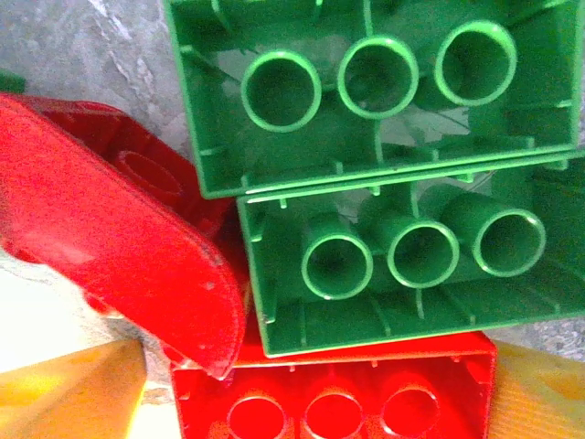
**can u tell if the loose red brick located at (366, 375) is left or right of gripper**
right

